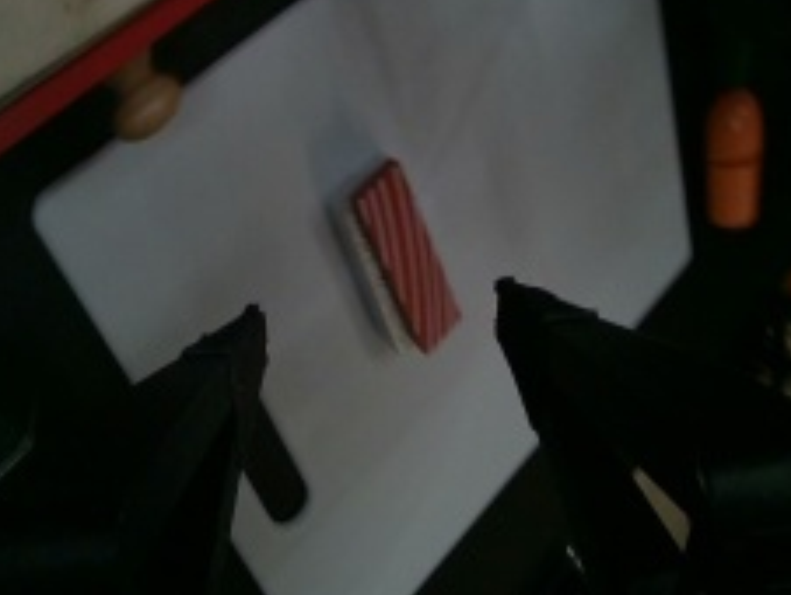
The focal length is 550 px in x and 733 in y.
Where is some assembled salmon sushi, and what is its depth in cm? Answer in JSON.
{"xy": [404, 260], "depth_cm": 27.5}
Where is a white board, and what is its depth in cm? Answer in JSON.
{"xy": [572, 113], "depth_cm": 34.8}
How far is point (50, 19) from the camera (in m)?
0.123
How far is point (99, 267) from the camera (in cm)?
23.3
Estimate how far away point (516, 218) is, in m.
0.343
